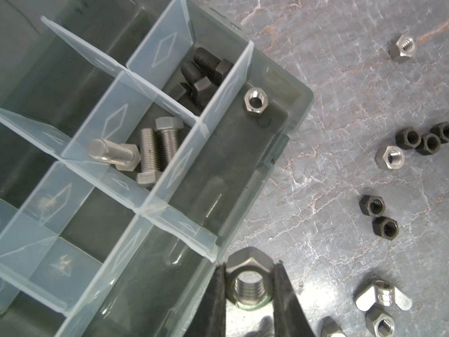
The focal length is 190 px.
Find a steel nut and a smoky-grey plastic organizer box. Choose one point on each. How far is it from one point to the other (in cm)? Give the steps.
Steel nut: pixel (403, 49), depth ≈ 22.1 cm
Smoky-grey plastic organizer box: pixel (29, 261), depth ≈ 13.3 cm
Gap in the image plane ≈ 38.8 cm
Depth gap = 22.1 - 13.3 = 8.8 cm
Total distance = √(gap in the image plane² + depth gap²) = √(38.8² + 8.8²) = 39.8 cm
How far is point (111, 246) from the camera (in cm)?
17.6
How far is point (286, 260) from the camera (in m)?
0.195
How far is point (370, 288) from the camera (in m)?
0.195
